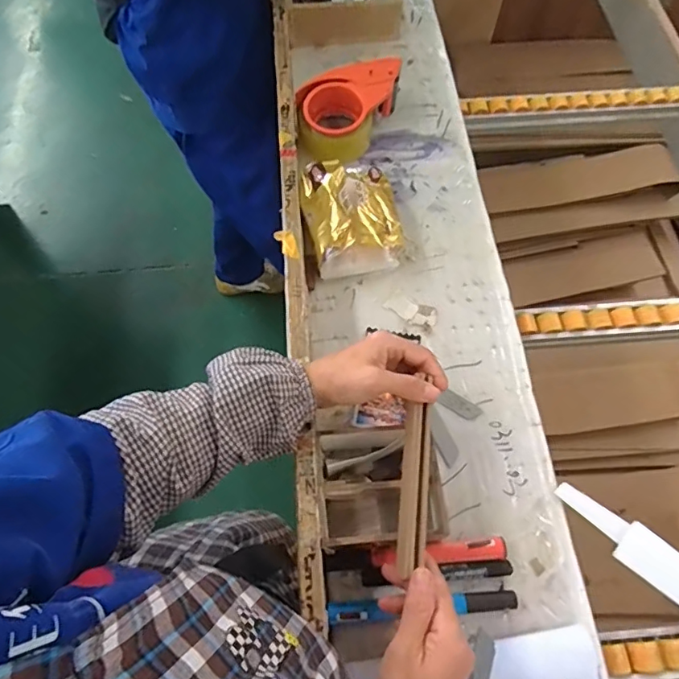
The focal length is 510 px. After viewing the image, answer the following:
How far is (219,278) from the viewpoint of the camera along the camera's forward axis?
62.00 inches

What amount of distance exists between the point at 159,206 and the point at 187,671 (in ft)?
6.050

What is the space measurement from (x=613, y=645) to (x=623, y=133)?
1.166 metres

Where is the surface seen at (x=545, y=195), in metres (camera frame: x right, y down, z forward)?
(0.484, -0.340, 1.204)

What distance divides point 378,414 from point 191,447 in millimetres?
205

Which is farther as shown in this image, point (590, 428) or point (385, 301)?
point (590, 428)

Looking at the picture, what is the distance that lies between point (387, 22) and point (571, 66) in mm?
830

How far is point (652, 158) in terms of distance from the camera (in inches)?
46.52

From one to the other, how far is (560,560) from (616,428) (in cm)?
70.2

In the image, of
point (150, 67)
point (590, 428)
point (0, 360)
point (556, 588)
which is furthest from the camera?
point (0, 360)

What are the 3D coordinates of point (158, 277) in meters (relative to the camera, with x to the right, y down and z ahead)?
(-0.607, -0.210, 1.720)

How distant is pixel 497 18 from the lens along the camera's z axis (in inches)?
51.40

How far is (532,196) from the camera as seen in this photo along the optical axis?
120.2 cm

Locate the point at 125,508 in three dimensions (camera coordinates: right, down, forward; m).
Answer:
(-0.150, 0.119, 0.360)

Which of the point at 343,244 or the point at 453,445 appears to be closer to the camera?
the point at 453,445

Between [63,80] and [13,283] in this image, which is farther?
[63,80]

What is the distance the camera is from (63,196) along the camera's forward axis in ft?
6.223

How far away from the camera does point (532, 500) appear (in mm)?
496

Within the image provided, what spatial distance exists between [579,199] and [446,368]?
0.860m

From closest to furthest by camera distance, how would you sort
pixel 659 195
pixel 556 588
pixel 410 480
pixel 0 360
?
pixel 410 480, pixel 556 588, pixel 659 195, pixel 0 360

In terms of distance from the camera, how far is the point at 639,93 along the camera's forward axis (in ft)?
2.439

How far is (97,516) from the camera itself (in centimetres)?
32.7

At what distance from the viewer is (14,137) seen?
2072mm
